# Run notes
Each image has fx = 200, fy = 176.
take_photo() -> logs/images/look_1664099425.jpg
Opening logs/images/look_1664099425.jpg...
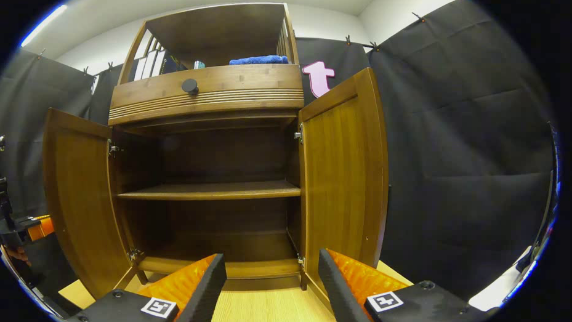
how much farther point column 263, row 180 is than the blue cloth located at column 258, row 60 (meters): 0.329
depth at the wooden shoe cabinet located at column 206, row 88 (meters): 0.444
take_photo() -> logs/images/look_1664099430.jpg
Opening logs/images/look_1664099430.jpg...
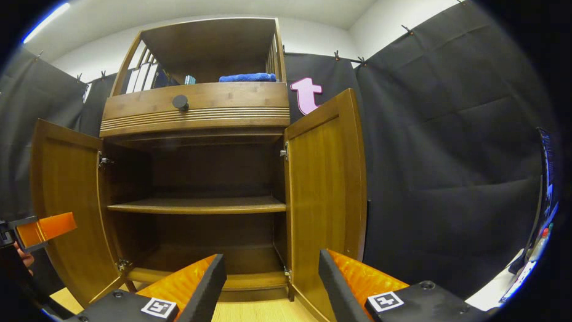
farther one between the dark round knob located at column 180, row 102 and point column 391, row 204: point column 391, row 204
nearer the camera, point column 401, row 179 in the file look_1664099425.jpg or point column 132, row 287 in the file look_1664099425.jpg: point column 132, row 287 in the file look_1664099425.jpg
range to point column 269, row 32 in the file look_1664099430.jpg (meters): 0.660
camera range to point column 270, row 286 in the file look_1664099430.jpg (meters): 0.504
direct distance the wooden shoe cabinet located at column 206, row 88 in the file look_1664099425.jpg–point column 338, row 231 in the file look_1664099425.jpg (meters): 0.483
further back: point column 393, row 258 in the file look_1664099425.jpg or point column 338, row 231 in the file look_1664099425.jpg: point column 393, row 258 in the file look_1664099425.jpg
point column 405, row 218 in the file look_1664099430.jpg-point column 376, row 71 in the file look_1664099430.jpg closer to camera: point column 405, row 218 in the file look_1664099430.jpg
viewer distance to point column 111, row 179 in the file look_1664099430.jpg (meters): 0.424
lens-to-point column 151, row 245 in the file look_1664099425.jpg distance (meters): 0.553
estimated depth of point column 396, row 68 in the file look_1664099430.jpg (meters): 0.992
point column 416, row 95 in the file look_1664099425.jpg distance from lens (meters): 0.899
